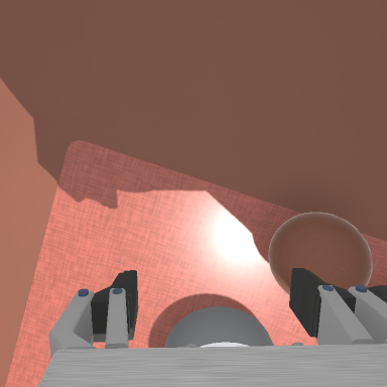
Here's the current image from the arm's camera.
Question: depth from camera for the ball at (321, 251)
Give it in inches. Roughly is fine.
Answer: 8 inches

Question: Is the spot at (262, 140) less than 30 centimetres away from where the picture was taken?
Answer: yes

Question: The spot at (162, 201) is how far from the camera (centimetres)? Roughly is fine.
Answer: 25 centimetres

